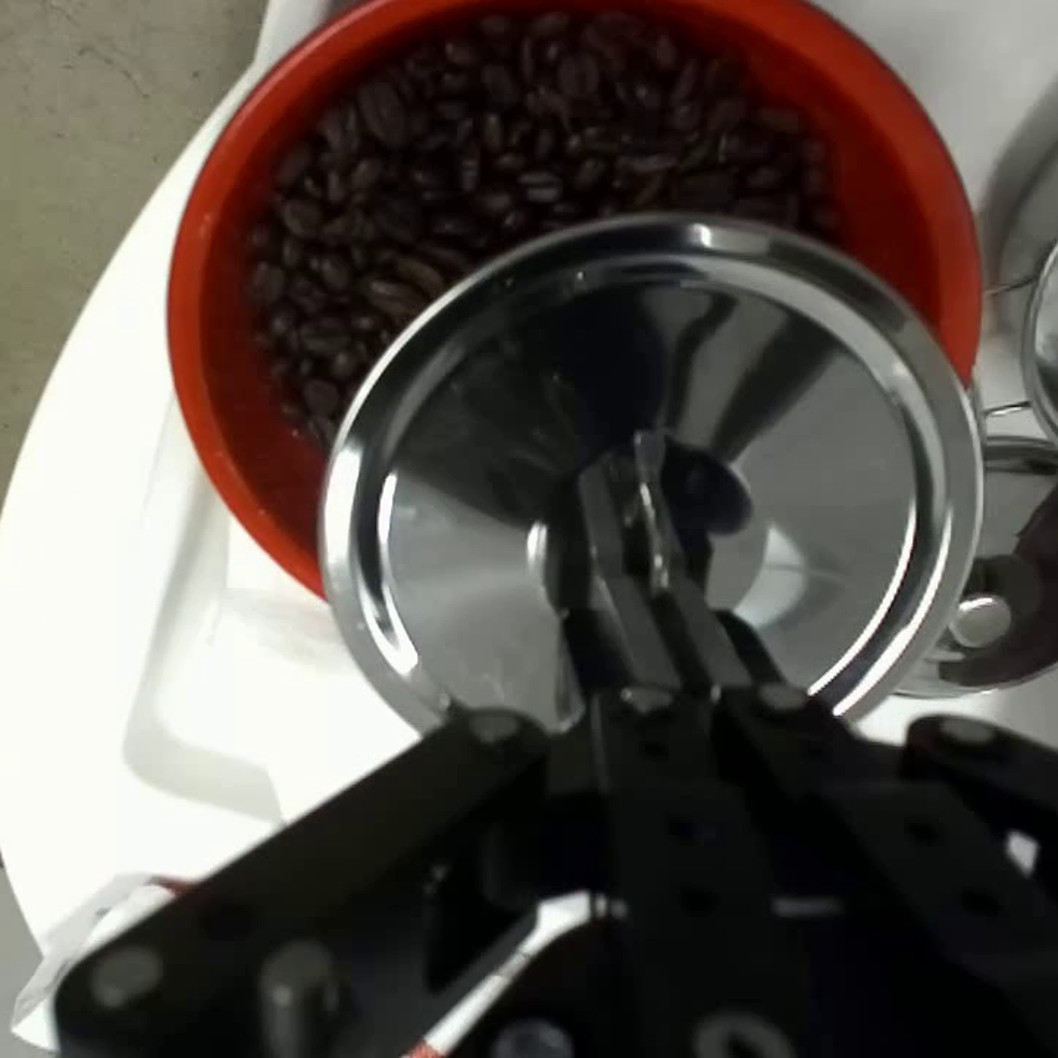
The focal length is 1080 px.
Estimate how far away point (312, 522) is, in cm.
26.0
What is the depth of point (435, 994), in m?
0.111
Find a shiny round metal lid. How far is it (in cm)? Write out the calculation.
Location: (689, 328)
Edges: (326, 486), (976, 450)
Apparent size = sqrt((976 - 326)^2 + (486 - 450)^2) = 651 px
Physical size ≈ 10.8 cm
Distance = focal length * physical size / apparent size = 1080 * 10.8 / 651 = 17.9 cm
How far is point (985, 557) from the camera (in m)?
0.287
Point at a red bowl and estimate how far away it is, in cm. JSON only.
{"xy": [898, 196], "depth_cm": 20.1}
